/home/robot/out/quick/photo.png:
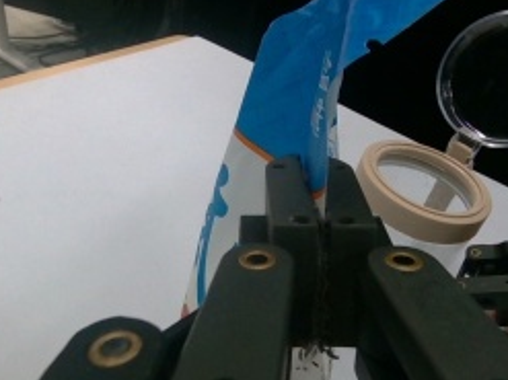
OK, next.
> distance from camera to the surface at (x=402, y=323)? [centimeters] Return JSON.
{"result_cm": 6.2}
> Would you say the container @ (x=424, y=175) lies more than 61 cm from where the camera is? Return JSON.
{"result": false}
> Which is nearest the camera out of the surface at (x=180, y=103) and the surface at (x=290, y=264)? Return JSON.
{"result": "surface at (x=290, y=264)"}
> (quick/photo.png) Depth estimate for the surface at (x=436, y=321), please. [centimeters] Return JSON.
{"result_cm": 6.1}
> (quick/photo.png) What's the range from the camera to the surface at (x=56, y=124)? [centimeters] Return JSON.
{"result_cm": 39.2}
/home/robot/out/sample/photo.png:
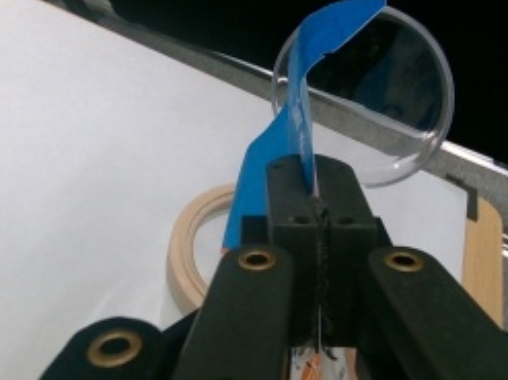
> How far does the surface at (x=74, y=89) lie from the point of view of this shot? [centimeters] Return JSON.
{"result_cm": 37.8}
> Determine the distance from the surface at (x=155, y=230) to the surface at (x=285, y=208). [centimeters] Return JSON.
{"result_cm": 22.2}
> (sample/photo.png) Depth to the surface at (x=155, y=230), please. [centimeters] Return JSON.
{"result_cm": 30.2}
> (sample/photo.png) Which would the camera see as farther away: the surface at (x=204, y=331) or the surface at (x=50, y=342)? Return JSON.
{"result": "surface at (x=50, y=342)"}
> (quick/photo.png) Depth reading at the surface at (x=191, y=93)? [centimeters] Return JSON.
{"result_cm": 48.1}
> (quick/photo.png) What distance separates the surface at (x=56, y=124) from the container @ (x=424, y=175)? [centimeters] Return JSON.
{"result_cm": 30.3}
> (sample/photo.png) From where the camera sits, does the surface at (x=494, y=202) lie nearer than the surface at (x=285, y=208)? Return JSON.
{"result": false}
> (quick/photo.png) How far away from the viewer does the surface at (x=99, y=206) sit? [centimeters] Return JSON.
{"result_cm": 32.3}
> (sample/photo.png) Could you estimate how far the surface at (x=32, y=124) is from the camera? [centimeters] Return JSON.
{"result_cm": 34.2}
